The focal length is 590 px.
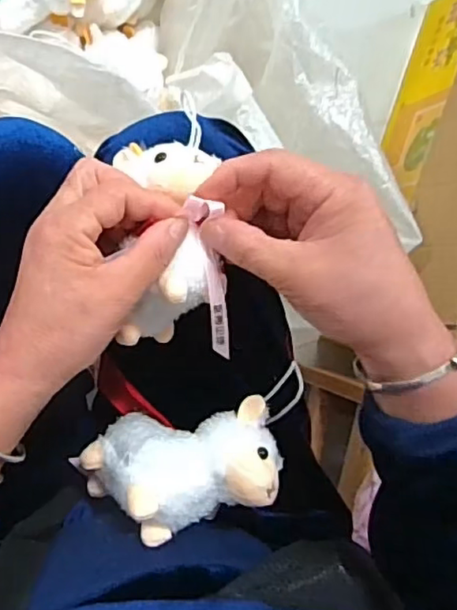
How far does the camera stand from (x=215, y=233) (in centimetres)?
33.4

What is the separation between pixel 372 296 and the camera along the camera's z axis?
1.029 ft

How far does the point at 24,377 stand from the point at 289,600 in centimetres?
22.1

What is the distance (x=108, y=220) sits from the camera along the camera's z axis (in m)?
0.313

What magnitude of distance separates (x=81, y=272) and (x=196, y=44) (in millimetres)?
459

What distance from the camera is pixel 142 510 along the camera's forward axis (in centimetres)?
36.0

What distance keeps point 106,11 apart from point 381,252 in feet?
1.634

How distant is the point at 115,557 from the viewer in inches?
14.56

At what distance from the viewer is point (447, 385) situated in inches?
13.34

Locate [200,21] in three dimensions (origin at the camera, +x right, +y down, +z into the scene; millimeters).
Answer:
(-38, -305, 655)

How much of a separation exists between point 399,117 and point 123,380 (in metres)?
0.663

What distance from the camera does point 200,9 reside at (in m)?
0.649

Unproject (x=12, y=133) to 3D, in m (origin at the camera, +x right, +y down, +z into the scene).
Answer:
(-0.139, -0.108, 0.356)

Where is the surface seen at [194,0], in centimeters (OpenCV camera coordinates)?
(-4.5, -32.6, 65.0)

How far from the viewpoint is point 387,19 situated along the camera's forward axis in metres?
0.997

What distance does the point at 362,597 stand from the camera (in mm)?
396

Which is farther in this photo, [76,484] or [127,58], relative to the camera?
[127,58]

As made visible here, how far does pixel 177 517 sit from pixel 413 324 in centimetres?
18.3

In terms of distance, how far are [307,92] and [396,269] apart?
1.291ft
